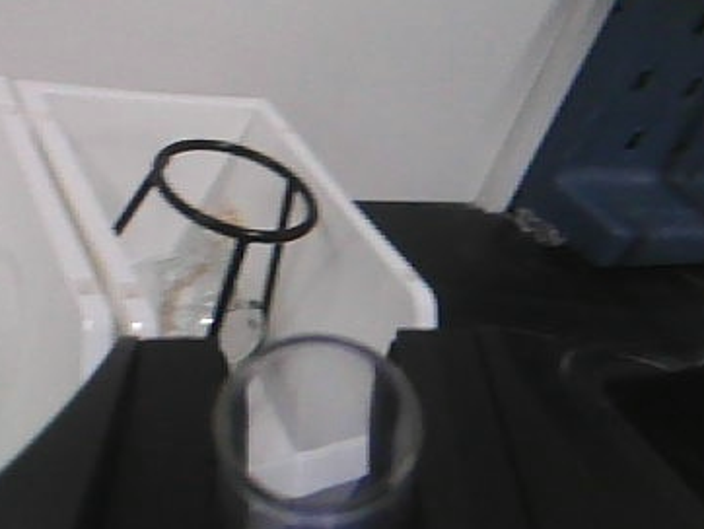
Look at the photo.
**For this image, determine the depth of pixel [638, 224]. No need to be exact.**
783 mm

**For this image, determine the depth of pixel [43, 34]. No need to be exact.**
530 mm

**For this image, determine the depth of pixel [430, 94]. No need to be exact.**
722 mm

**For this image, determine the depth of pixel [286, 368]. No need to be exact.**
117 mm

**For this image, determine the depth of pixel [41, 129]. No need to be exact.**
444 mm

